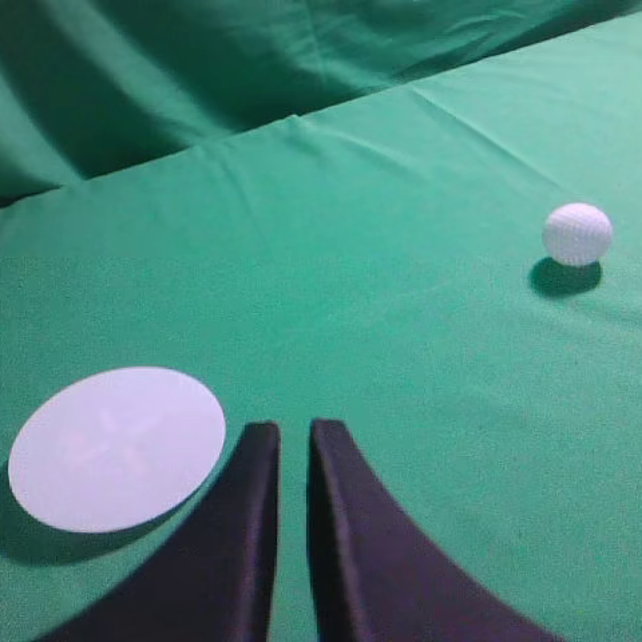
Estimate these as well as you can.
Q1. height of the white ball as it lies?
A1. The white ball rises 3.9 cm from the table.

